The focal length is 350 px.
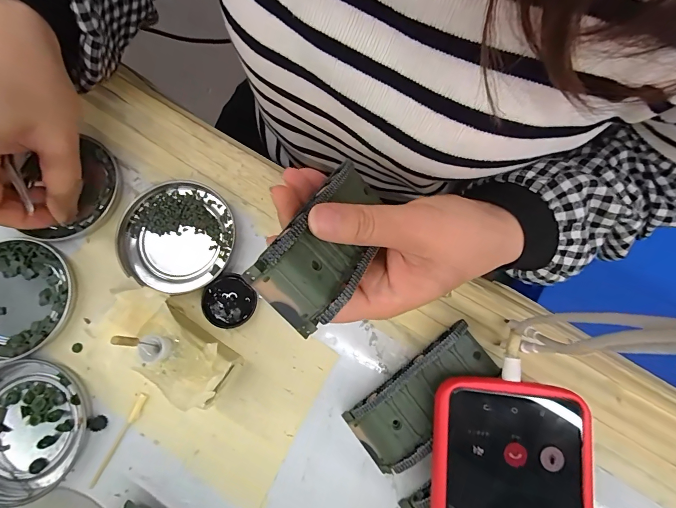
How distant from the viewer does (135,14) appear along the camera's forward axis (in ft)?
0.85

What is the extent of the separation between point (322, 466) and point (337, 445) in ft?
0.05

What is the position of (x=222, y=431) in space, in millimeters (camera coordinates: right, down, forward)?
(-74, 112, 222)

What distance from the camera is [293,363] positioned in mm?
235

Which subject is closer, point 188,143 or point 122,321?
point 122,321

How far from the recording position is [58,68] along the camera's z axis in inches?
7.87

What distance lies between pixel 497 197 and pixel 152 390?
262 mm

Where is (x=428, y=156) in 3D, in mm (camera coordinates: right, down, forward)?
(49, -53, 193)

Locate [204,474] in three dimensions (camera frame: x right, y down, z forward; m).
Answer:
(-0.083, 0.136, 0.217)

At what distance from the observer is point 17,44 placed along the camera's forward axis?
183mm

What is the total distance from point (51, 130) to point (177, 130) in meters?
0.08

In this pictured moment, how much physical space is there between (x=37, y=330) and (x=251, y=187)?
0.17 metres

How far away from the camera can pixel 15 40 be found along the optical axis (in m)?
0.18

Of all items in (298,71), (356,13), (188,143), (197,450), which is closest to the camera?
(356,13)

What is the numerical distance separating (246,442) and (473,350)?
0.508 ft

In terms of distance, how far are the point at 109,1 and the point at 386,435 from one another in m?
0.34

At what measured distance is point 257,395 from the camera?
0.750ft

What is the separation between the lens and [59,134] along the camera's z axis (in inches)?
8.07

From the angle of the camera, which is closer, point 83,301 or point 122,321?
point 122,321

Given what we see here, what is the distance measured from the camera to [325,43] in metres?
0.18

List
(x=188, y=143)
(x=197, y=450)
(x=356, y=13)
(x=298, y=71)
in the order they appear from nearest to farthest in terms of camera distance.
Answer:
(x=356, y=13), (x=298, y=71), (x=197, y=450), (x=188, y=143)

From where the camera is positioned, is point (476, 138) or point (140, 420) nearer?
point (476, 138)

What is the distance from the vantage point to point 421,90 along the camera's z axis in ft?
0.57
